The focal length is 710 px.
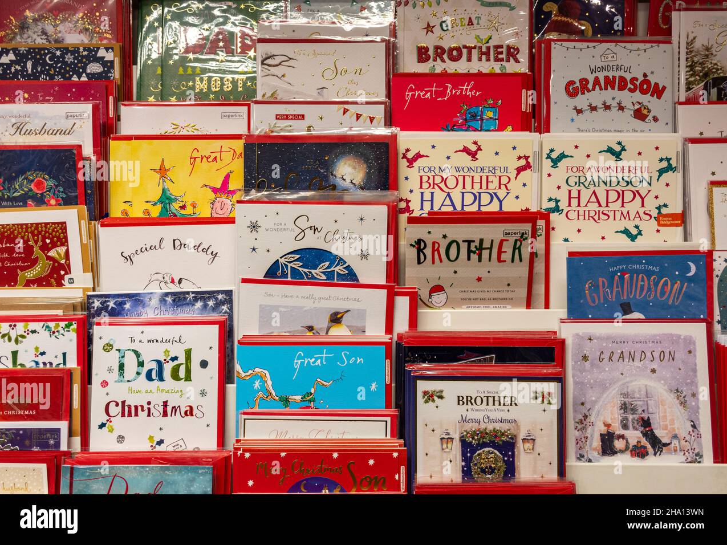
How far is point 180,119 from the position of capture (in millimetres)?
2624

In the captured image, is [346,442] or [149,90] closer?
[346,442]

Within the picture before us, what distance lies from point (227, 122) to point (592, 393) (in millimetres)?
1588

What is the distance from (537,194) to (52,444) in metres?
1.78

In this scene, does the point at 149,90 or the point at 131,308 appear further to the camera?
the point at 149,90

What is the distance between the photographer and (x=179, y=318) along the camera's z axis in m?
2.27

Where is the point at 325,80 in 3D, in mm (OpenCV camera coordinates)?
(-140, -717, 2650)

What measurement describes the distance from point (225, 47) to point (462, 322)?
58.2 inches

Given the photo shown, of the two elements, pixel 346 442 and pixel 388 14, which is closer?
pixel 346 442

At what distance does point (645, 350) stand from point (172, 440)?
150cm

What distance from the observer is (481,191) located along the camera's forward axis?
8.13ft

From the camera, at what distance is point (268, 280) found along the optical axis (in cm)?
228

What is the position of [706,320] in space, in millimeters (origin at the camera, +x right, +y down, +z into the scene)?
(1077, 150, 2237)

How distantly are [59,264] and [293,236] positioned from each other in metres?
0.80

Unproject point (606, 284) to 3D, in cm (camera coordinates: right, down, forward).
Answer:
(78, 4, 229)

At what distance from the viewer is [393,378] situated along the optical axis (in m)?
2.20

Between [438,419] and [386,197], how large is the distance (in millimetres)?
755

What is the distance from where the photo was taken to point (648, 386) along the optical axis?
7.25ft

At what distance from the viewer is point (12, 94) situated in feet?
8.58

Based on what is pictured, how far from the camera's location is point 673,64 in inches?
103

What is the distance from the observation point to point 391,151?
7.99 ft
